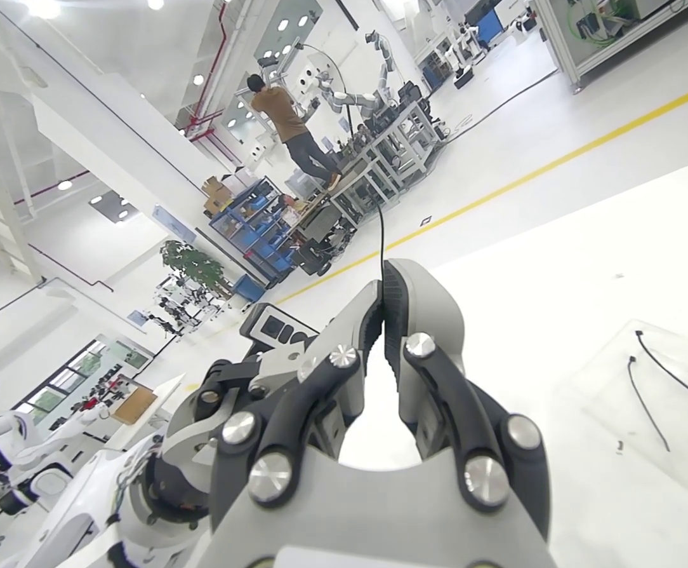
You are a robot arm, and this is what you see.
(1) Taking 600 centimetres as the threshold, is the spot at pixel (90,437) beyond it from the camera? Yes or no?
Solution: No
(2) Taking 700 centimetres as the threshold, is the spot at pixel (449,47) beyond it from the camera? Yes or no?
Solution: No
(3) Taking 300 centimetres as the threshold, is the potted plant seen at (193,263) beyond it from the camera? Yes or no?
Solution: Yes
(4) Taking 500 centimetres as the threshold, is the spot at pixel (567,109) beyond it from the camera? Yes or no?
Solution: No
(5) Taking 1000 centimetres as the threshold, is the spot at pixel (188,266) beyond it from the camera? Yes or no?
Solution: No
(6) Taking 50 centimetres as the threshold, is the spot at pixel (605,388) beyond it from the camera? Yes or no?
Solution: No
